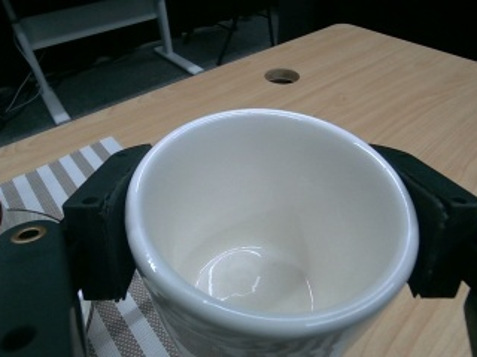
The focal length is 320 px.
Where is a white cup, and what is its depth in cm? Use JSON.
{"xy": [273, 223], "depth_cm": 11.8}
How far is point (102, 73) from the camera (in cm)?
204.4
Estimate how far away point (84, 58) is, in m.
2.12
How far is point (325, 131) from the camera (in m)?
0.10
